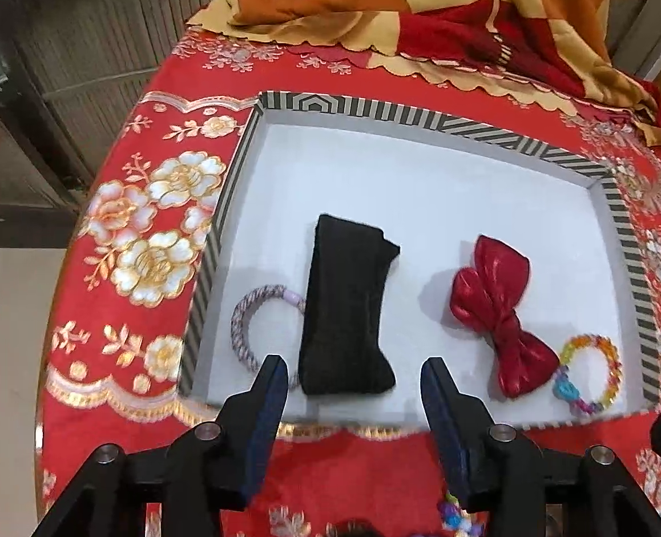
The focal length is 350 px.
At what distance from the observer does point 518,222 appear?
0.836 feet

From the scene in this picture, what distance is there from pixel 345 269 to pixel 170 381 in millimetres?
128

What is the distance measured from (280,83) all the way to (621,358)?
401 millimetres

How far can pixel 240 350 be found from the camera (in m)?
0.197

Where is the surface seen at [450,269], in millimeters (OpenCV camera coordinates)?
(83, 0, 233)

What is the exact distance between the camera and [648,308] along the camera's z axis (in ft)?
0.645

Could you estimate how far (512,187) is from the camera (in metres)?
0.270

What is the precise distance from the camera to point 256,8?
13.33 inches

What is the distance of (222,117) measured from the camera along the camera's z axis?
0.943 ft

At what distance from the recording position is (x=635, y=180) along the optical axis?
30.8 cm

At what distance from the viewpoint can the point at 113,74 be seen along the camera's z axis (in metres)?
0.648

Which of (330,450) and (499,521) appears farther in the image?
(330,450)

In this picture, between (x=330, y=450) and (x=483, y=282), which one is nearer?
(x=330, y=450)

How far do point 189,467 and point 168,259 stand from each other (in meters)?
0.190

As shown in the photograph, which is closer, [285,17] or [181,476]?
[181,476]

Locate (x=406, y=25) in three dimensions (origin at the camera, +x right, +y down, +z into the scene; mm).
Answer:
(81, -280, 326)

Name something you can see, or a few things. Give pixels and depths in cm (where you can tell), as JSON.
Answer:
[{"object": "shiny red bow", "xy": [500, 315], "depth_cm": 19.9}, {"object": "colourful bead bracelet", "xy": [593, 372]}, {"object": "folded black headband", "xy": [349, 309], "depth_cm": 17.9}, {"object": "purple hair tie", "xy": [248, 326]}, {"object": "striped-rimmed tray", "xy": [630, 251], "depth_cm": 22.4}]

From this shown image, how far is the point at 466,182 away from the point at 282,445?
237 millimetres
